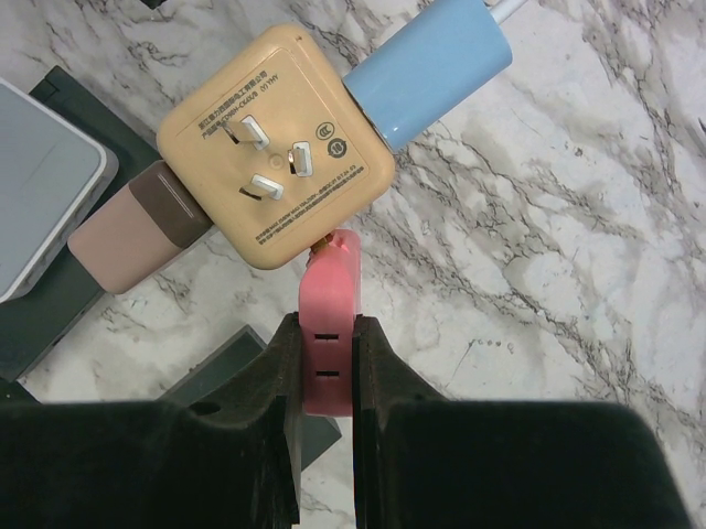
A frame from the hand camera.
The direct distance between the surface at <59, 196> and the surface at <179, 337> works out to 4 inches.
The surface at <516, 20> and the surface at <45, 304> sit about 15 inches from each other.
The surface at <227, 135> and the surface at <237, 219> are 1 inch apart.
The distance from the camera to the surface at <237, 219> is 5 inches.
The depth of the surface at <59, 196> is 9 inches.
